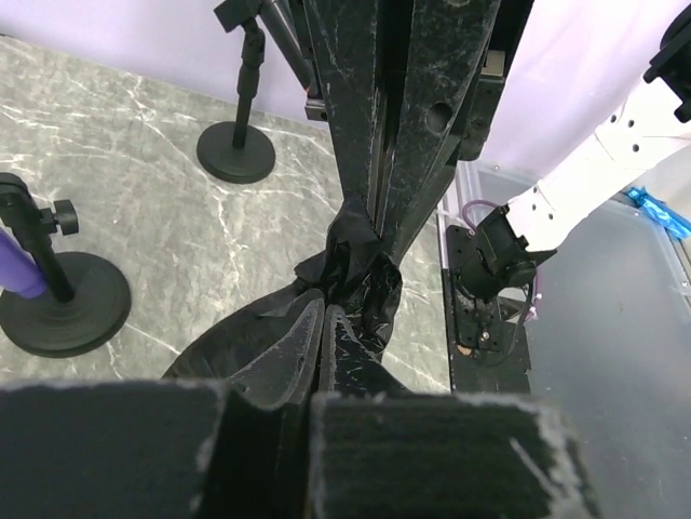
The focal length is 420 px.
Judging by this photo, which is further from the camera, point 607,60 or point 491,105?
point 607,60

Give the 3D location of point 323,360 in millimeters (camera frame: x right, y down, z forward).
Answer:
(-5, 22, 93)

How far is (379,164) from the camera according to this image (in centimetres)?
13.7

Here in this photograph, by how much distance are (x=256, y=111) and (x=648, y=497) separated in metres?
0.765

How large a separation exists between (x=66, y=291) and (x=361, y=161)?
39.5 cm

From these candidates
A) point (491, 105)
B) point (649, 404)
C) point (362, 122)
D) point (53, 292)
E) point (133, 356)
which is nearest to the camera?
point (362, 122)

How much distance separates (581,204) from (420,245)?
242mm

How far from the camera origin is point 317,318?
125 millimetres

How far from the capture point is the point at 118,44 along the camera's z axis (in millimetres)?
632

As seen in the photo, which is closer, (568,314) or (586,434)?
(586,434)

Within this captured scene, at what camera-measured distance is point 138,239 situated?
498 millimetres

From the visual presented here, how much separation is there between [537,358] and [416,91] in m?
0.563

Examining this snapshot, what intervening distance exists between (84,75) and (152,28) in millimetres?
118

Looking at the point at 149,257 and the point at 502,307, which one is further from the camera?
the point at 502,307

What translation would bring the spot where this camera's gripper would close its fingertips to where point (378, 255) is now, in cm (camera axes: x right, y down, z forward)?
(1.8, -2.0, -0.3)

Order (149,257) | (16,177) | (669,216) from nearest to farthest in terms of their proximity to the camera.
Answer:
(16,177)
(149,257)
(669,216)

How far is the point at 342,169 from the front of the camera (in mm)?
136

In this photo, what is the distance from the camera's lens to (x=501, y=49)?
0.462ft

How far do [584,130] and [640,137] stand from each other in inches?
16.70

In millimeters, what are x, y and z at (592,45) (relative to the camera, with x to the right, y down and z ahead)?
(365, -318, 615)

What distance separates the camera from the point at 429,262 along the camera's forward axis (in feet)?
2.040

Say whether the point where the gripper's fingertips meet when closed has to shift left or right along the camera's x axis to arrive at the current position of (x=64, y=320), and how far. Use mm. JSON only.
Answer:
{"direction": "left", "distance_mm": 269}

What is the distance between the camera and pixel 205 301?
484mm

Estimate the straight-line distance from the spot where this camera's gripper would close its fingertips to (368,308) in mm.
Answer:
17

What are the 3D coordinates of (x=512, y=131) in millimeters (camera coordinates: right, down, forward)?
(299, -232, 748)

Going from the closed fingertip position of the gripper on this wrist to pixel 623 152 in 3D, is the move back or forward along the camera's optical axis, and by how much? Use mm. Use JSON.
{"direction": "forward", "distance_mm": 230}

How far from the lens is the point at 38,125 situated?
0.534 metres
